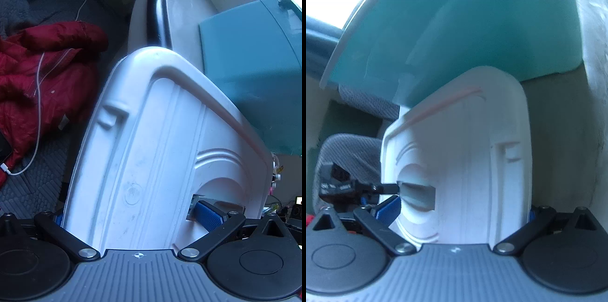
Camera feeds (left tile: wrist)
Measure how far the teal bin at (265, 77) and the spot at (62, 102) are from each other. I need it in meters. Roughly 0.337 meters.
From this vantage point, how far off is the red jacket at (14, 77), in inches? Roughly 8.7 inches.
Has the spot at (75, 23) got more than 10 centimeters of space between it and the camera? Yes.
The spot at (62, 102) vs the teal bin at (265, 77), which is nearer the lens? The teal bin at (265, 77).
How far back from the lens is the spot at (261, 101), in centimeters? Roughly 16.2 centimeters.
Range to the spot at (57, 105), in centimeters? Roughly 29.6 centimeters.
